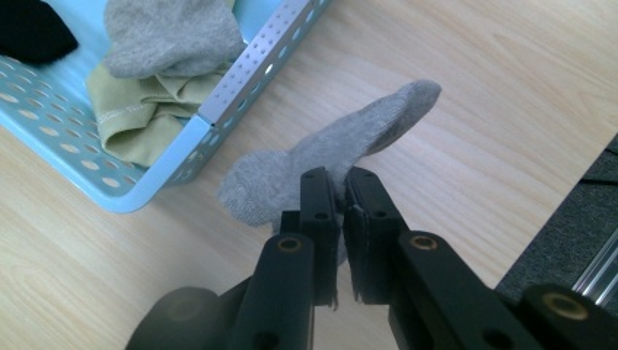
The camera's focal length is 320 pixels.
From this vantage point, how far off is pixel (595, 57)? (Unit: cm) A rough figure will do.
22 cm
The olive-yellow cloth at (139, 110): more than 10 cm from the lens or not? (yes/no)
yes
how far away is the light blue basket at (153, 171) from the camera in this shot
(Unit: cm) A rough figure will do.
16 cm
